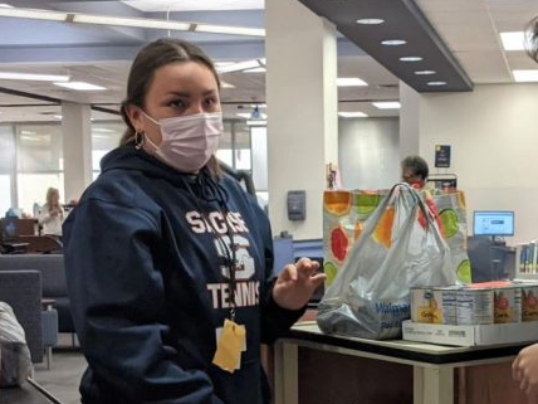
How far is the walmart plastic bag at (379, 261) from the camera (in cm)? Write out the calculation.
Opposite edges: (424, 196), (324, 334)
Actual span ≈ 27.2 cm
Apparent span = √((424 − 324)² + (334 − 196)²) = 170 px
Focal length ≈ 1170 px
Distance from the camera = focal length × actual span / apparent span = 1170 × 27.2 / 170 = 187.2 cm
